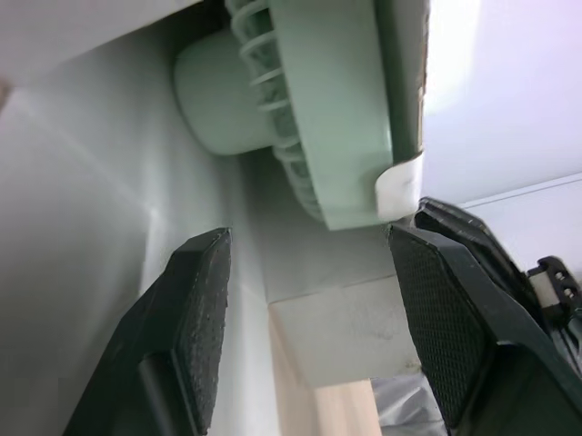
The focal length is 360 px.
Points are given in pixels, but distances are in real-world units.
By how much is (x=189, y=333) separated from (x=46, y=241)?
0.123 ft

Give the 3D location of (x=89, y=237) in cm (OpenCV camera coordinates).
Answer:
(-4.8, 0.4, 8.3)

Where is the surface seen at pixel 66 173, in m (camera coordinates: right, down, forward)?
(-0.052, -0.011, 0.082)

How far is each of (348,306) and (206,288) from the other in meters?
0.113

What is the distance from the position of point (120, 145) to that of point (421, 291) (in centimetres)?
8.9

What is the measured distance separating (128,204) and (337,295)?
108mm

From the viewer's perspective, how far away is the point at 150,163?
0.369ft

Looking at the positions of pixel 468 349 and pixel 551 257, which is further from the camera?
pixel 551 257

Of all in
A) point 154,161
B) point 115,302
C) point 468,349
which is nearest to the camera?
point 468,349

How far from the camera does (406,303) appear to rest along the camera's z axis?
0.094 m

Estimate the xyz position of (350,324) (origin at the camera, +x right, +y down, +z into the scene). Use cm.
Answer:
(3.0, 5.3, 18.2)

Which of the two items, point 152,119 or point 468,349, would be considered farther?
point 152,119

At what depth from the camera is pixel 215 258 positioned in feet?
0.279

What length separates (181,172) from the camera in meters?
0.129

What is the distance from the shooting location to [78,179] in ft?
0.279

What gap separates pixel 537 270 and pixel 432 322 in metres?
0.124

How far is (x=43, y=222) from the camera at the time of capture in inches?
2.90

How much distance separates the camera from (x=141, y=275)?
0.097 metres

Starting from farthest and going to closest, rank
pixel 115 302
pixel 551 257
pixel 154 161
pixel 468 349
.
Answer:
1. pixel 551 257
2. pixel 154 161
3. pixel 115 302
4. pixel 468 349

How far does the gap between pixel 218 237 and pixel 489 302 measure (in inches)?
2.47

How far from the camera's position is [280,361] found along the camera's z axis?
18.9 cm

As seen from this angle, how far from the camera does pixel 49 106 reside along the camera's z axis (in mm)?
81

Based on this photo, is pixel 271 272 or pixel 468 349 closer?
pixel 468 349
